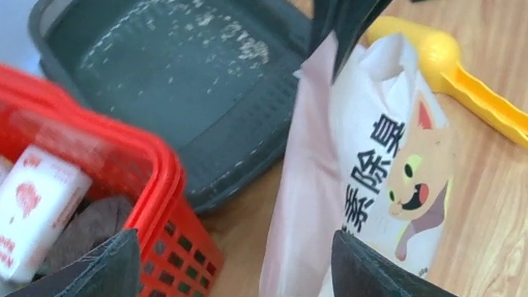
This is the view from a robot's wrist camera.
Which side is the bag @ <367, 179> on compared to the yellow scoop @ <451, 81> in the image, right or left?
Left
Within the camera frame, is the bag @ <367, 179> situated up or down from the yellow scoop @ <451, 81>?
Down
The yellow scoop @ <451, 81> stays put; to reach it, must the bag @ <367, 179> move farther from the camera or closer to it?
Farther
